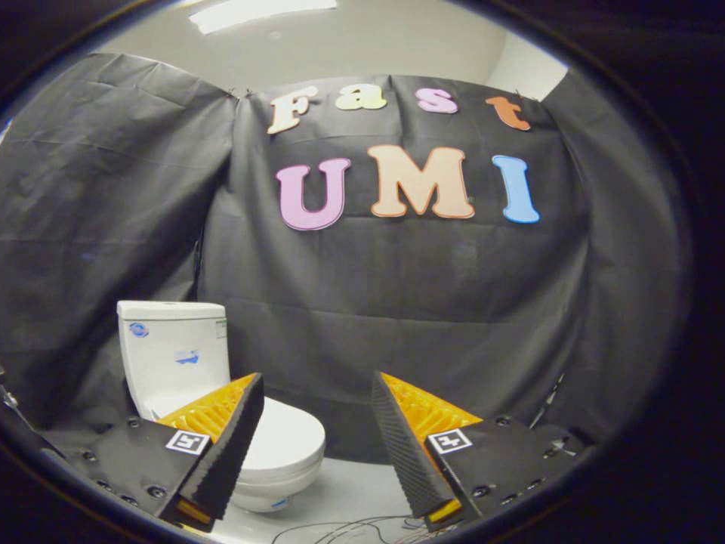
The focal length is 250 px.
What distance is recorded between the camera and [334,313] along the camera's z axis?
0.795 metres

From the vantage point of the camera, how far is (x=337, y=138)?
0.796 m

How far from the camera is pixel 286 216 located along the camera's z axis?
85.0 centimetres

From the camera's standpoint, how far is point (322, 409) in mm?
790

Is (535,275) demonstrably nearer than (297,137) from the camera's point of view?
Yes

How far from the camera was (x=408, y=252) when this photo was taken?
76.3cm

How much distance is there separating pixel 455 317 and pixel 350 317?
13.25 inches

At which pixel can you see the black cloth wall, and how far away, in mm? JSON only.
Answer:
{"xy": [408, 317], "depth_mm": 758}

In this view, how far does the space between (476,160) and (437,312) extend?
2.014 feet

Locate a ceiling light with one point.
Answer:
[258,11]

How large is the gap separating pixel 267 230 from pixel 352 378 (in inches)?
27.07

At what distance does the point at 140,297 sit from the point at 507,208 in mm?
1349

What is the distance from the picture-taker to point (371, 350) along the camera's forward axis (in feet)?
2.522

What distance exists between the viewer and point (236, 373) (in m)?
0.838

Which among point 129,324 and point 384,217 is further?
point 384,217

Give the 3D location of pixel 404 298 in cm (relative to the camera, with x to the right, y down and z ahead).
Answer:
(13.2, 9.4, 76.2)

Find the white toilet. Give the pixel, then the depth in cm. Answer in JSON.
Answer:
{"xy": [190, 377], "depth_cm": 58.0}

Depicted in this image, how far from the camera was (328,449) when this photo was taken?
78.9cm

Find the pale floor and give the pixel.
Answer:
(356, 483)

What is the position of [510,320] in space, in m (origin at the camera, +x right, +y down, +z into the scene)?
(0.499, 0.175, 0.705)
